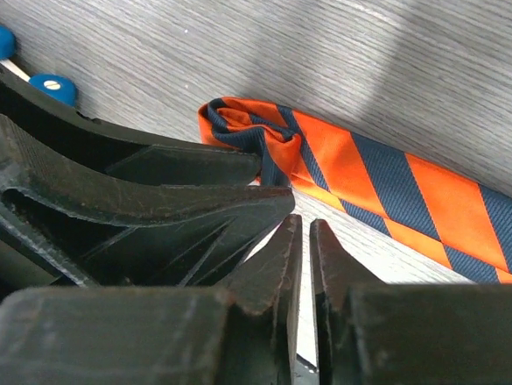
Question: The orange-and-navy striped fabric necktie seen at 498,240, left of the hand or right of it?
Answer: right

